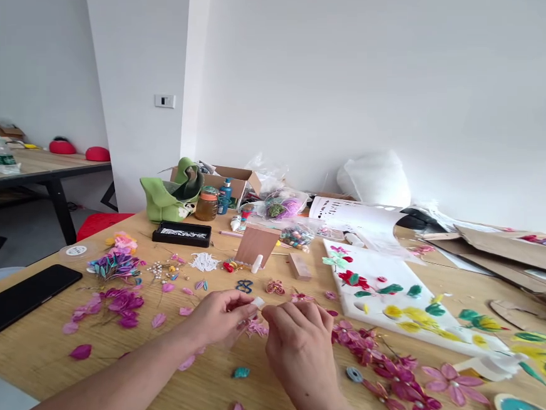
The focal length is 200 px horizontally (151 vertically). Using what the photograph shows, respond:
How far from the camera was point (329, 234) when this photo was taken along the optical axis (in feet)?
2.599

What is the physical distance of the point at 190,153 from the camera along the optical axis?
3.828ft

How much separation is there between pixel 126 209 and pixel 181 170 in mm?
1219

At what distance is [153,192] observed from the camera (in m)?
0.460

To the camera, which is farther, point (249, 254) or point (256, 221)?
point (256, 221)

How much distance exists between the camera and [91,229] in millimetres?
777

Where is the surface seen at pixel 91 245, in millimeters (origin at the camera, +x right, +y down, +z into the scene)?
(-442, 136, 378)

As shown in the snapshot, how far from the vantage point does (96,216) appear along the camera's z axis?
2.952ft

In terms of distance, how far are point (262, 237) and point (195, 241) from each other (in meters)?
0.223

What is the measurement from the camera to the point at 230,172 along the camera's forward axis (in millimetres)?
881

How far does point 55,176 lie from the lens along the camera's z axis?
77.8 cm

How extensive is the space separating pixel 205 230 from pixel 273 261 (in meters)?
0.232

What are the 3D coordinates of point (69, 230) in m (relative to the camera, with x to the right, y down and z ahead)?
(-1.313, 0.220, 0.958)

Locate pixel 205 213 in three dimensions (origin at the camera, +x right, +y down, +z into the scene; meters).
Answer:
(-0.235, 0.038, 0.659)

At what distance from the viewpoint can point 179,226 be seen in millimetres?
564

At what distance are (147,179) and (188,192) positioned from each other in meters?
0.229

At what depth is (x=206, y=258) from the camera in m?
0.470

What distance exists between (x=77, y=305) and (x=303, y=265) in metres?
0.499

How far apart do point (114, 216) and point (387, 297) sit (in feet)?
4.208
